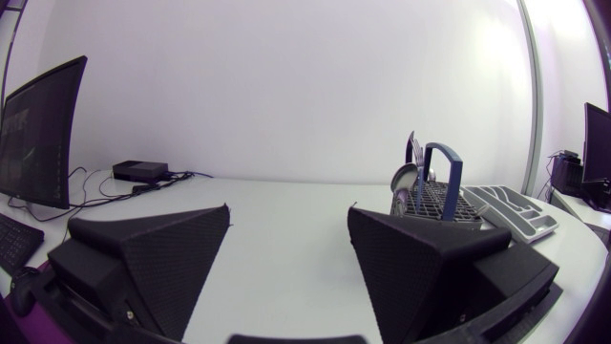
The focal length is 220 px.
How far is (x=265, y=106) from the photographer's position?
0.769 metres

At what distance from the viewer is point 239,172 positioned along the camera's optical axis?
81.9 cm

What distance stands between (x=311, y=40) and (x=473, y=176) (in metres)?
0.980

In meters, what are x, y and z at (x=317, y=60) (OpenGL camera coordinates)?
(0.076, 0.347, -0.733)

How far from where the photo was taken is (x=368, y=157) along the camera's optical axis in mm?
797

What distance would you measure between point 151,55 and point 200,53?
0.866 ft

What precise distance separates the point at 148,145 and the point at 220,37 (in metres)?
0.558

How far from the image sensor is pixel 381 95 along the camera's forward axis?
0.752 metres

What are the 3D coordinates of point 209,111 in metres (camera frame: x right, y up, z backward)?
(-0.334, 0.172, -0.775)

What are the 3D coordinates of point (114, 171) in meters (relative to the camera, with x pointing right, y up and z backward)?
(-0.753, -0.065, -0.658)

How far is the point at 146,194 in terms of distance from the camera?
57.7cm

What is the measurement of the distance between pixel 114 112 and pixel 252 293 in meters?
1.067

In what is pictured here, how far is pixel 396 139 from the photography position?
0.783m

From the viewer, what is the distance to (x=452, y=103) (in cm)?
74.9

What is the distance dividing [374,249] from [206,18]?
37.50 inches

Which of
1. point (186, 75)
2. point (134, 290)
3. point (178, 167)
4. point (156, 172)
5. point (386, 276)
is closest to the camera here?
point (134, 290)

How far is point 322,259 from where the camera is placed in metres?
0.363

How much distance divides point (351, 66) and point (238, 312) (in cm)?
79.4

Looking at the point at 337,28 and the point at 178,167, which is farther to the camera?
the point at 178,167

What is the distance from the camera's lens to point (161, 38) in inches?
28.10

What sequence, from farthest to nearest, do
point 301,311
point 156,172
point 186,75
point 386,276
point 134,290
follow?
point 186,75, point 156,172, point 301,311, point 386,276, point 134,290

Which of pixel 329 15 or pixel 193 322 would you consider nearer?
pixel 193 322

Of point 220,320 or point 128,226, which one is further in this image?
point 220,320
